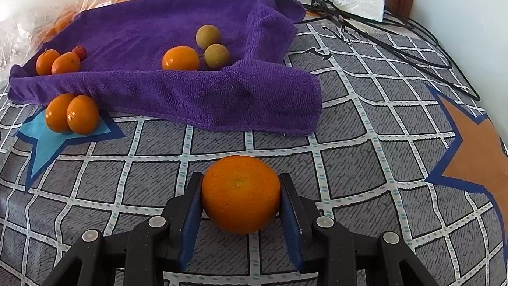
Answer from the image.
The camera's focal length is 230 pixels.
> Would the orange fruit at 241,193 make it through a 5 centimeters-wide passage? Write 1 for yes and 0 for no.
1
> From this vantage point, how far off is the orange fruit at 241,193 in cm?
9.6 centimeters
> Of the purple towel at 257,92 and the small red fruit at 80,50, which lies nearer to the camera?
the purple towel
